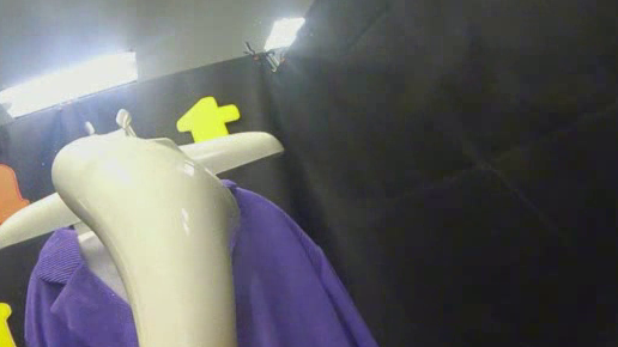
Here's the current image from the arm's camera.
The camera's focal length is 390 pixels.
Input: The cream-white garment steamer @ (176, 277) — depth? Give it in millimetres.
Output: It's about 111 mm away.
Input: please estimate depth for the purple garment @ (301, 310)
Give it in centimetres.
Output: The camera is 36.7 cm from the purple garment @ (301, 310).
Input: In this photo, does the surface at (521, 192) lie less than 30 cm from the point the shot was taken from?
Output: no
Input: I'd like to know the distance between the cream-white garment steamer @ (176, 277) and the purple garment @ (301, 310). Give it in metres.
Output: 0.284 m or so.
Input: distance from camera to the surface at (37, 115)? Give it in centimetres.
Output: Close to 96.2 cm.
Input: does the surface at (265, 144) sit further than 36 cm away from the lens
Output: yes
